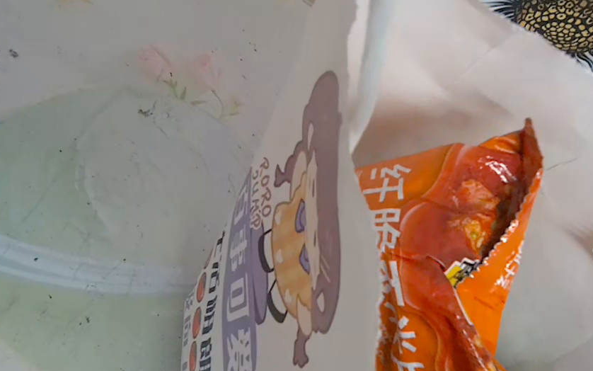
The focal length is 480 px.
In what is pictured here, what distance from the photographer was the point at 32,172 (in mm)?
323

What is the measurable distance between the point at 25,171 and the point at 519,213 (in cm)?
29.1

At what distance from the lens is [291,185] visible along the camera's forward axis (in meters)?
0.14

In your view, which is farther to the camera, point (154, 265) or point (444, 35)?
point (154, 265)

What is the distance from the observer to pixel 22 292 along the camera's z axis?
29.6 centimetres

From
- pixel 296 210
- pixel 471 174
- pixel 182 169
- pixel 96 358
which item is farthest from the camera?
pixel 182 169

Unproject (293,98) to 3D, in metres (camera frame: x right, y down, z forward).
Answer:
(0.000, -0.024, 0.144)

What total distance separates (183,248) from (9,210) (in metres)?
0.10

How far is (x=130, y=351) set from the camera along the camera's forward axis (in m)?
0.31

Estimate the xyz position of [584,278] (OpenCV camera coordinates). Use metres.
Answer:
(0.132, 0.039, 0.198)

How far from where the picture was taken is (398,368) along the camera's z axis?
16.4cm

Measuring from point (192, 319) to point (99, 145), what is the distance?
14.5 cm

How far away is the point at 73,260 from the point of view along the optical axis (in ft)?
1.02

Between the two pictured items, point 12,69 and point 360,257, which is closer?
point 360,257

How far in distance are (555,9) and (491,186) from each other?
0.39 meters

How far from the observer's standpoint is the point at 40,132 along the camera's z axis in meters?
0.33

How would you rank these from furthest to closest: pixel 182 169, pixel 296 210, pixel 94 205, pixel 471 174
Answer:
pixel 182 169
pixel 94 205
pixel 471 174
pixel 296 210

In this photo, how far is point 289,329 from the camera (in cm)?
12.8

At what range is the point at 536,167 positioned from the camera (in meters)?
0.16

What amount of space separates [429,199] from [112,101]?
0.27m

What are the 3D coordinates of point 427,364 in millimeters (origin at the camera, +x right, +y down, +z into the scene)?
(46, 59, 158)

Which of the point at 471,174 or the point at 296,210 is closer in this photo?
the point at 296,210

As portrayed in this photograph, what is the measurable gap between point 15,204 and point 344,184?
270 millimetres
